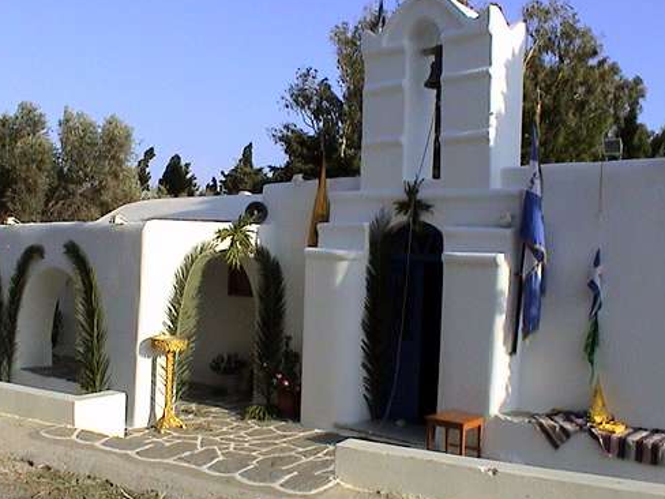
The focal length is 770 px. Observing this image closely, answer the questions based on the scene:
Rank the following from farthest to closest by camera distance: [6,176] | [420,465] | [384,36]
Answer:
[6,176] > [384,36] > [420,465]

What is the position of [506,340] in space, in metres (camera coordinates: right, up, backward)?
(2.09, -1.09, -9.48)

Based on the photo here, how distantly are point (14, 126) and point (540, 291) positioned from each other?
21.2m

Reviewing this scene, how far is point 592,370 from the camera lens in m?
9.18

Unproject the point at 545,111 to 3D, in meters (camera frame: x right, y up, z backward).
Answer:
(6.79, 4.42, -24.93)

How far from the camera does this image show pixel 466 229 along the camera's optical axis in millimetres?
9783

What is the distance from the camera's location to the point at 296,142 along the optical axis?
2882cm

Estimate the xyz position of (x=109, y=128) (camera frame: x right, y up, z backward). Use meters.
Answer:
(-7.85, 4.25, -26.79)

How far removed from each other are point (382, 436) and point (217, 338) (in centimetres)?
535

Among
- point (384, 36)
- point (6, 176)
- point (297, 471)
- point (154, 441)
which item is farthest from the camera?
point (6, 176)

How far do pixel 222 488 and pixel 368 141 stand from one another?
5837 mm

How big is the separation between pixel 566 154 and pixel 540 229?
52.2 ft

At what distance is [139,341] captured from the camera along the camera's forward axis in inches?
430

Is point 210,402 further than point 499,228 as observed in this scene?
Yes

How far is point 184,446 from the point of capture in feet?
30.5

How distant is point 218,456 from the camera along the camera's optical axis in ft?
28.7

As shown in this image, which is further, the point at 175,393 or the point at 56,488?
the point at 175,393

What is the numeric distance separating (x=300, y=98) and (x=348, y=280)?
19.6 metres

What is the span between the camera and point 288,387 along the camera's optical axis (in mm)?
11680

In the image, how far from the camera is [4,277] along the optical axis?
541 inches

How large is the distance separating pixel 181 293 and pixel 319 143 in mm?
17631

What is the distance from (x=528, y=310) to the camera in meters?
9.31

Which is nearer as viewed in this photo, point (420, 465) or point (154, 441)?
point (420, 465)
